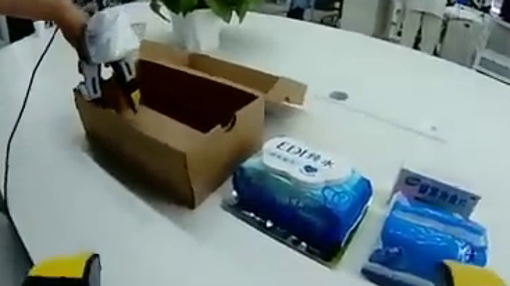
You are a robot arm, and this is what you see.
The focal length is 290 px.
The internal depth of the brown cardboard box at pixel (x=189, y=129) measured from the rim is 87 millimeters.
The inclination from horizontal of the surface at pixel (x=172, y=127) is 2°.
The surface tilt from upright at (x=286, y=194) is 18°.
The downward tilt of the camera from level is 37°.
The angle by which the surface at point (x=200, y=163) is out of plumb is 0°.
